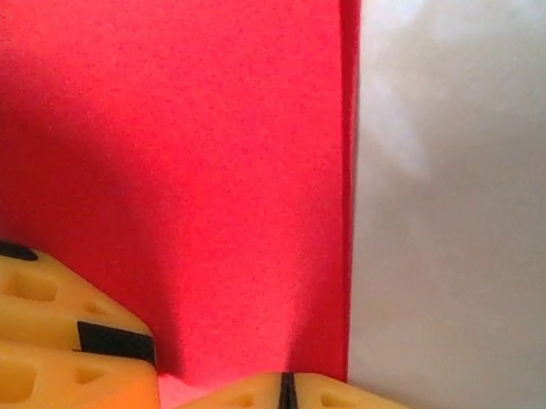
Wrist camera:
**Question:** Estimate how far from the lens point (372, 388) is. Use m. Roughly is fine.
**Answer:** 0.08 m

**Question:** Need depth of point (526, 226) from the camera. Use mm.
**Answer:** 64 mm

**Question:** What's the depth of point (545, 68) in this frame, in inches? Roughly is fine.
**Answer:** 2 in

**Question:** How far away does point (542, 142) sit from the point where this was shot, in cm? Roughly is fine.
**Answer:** 6 cm

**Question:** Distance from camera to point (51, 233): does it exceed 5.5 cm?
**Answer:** Yes

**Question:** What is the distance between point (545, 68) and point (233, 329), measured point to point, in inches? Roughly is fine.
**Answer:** 3 in

